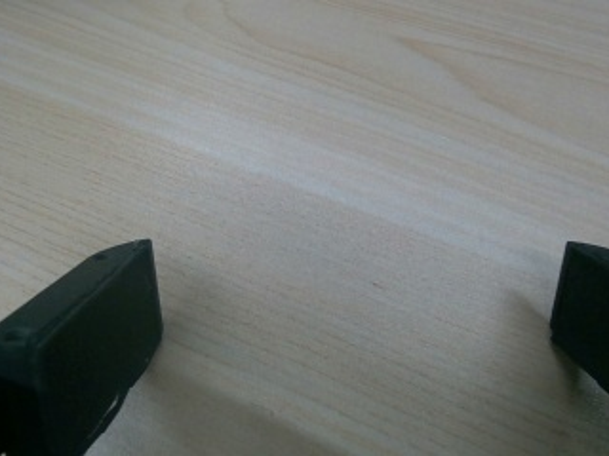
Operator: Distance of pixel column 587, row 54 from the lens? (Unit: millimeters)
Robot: The depth at pixel column 587, row 54 is 137 millimetres.
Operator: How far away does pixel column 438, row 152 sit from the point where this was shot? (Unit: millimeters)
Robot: The estimated depth of pixel column 438, row 152 from the camera is 120 millimetres.
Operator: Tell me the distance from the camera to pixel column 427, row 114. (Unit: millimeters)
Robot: From where the picture was taken, pixel column 427, row 114 is about 127 millimetres away.
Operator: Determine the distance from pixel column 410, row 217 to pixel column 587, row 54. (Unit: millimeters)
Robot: A string stretched from pixel column 410, row 217 to pixel column 587, row 54 would measure 93 millimetres.
